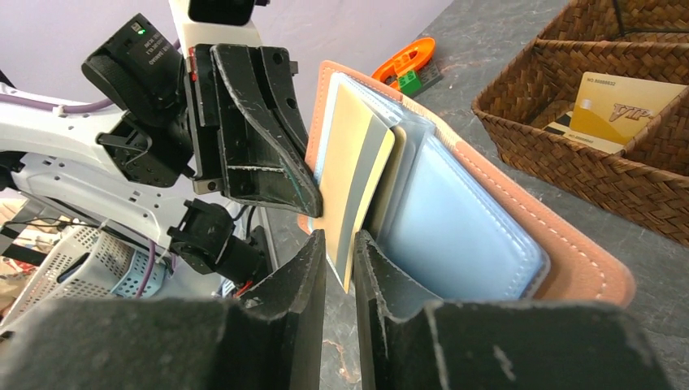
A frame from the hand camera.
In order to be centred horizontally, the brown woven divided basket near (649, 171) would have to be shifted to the left.
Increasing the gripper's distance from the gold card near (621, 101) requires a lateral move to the left.
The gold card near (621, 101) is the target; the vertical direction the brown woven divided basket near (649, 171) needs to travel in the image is up.
